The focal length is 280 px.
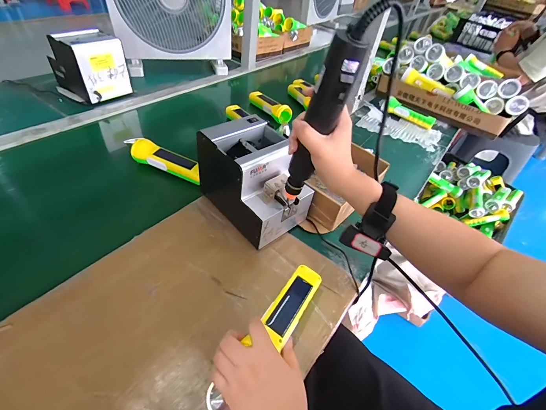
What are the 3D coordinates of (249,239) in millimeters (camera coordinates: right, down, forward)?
(-41, 59, 491)

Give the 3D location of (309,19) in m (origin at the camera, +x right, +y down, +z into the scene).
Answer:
(0.188, -0.963, 1.472)

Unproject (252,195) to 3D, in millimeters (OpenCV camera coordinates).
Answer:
(-34, -16, 466)

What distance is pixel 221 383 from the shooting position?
310mm

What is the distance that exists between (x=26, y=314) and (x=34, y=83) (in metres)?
0.758

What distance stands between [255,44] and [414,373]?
1302mm

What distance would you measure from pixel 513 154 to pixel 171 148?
1.742m

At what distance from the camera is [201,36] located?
0.947 meters

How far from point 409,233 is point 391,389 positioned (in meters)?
0.249

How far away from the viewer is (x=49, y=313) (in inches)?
14.58

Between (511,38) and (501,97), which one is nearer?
(501,97)

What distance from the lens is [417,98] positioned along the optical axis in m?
0.946

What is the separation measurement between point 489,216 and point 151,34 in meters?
1.427

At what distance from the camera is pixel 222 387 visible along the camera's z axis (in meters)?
0.309

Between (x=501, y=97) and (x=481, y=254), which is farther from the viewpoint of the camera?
(x=501, y=97)

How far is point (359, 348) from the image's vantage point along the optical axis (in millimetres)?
497

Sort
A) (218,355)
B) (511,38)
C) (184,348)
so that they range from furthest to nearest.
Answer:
(511,38) > (184,348) > (218,355)

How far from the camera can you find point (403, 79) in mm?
953

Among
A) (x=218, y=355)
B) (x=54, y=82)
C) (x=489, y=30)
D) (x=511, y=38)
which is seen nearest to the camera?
(x=218, y=355)

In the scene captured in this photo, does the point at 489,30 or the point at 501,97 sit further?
the point at 489,30

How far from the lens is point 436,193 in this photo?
127.5 centimetres

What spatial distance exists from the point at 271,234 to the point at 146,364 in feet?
0.819

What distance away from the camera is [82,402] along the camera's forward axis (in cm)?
31.7
